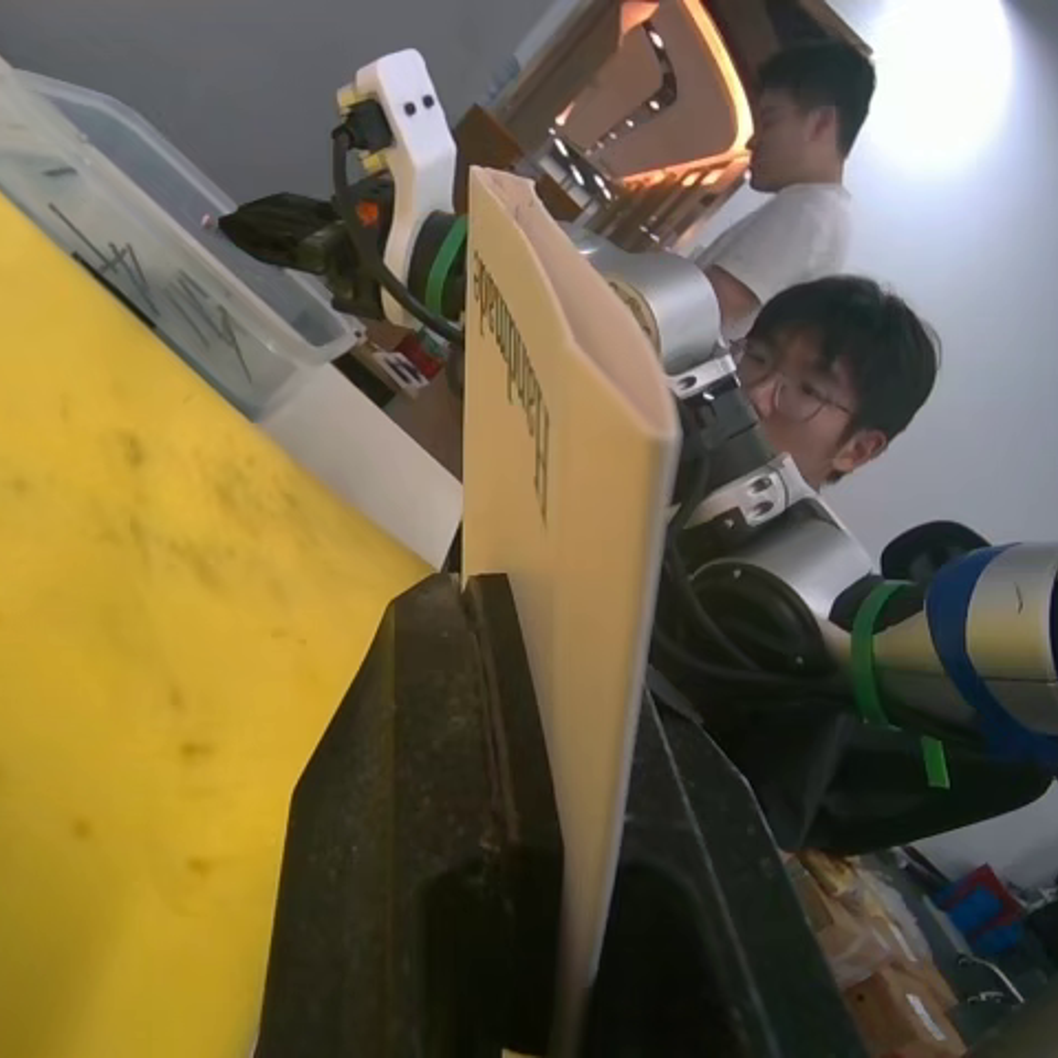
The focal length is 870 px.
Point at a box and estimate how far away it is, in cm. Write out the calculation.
Pixel: (71, 155)
Opposite edges: (3, 89), (301, 370)
Span in the image = √((301 − 3)² + (370 − 89)²) = 410 px
Actual span ≈ 18.9 cm
Distance = focal length × actual span / span in the image = 870 × 18.9 / 410 = 40.1 cm
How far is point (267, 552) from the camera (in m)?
0.338
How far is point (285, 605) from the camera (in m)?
0.321
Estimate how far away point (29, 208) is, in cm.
41.0
